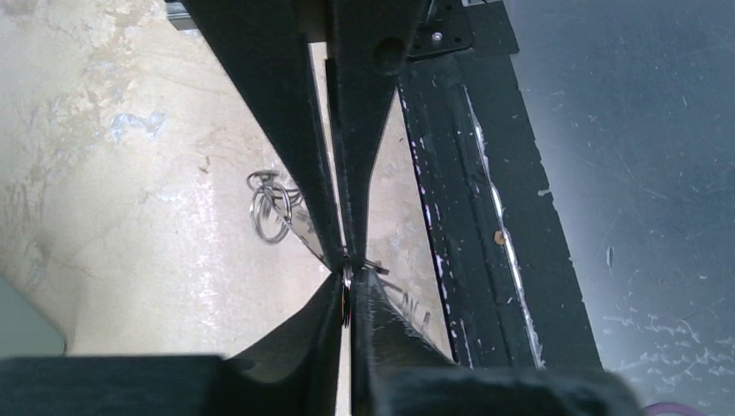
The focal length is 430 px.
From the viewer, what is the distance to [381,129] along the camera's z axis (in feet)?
0.35

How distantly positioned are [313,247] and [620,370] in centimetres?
26.5

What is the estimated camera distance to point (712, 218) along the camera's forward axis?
13.99 inches

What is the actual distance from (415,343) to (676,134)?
1.342 feet

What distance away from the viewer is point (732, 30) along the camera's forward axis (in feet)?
1.33

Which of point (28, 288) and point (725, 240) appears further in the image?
point (28, 288)

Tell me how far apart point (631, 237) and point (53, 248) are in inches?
20.26

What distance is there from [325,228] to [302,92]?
4.5 centimetres

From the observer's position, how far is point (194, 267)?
38.4 centimetres

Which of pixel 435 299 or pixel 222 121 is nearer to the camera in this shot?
pixel 435 299

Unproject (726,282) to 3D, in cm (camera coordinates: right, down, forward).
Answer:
(29.1, 6.0, 33.9)

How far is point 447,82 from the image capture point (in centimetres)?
41.6

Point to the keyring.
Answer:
(346, 298)

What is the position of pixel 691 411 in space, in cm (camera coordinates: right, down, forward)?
(24.0, 15.1, 31.2)

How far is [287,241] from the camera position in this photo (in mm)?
385

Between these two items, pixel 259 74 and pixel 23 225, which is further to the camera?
pixel 23 225

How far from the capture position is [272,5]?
0.08 meters

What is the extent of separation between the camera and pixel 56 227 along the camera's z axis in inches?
16.00
